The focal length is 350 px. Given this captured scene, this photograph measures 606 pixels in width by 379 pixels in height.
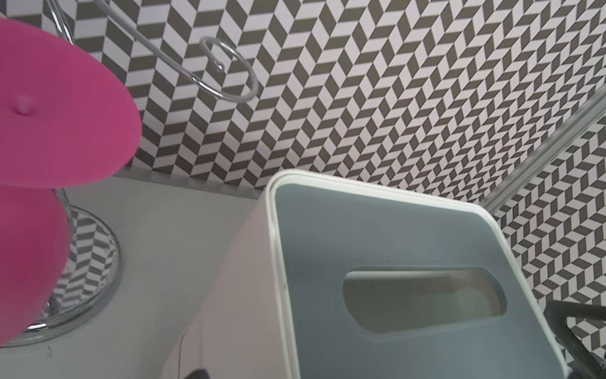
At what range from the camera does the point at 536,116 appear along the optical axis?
0.651m

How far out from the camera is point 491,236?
0.740 feet

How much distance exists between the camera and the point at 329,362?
0.141 metres

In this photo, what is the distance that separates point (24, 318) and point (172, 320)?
0.218m

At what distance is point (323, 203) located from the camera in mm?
178

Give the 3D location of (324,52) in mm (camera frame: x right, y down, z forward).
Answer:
(34, -176, 481)

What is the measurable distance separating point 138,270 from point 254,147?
223 mm

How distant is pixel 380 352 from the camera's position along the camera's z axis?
15.1 centimetres

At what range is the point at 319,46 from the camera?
473mm

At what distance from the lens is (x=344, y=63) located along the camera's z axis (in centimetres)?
49.8

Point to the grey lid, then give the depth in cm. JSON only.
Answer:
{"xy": [412, 361], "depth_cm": 15.6}

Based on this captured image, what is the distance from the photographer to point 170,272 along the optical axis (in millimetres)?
493

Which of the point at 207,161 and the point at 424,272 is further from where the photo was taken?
the point at 207,161

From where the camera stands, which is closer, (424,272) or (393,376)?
(393,376)

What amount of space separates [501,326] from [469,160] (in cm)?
59.6

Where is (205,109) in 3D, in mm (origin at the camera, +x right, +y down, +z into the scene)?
(-128, -105, 519)

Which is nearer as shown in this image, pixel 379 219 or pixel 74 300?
pixel 379 219

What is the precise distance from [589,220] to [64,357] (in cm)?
85.1
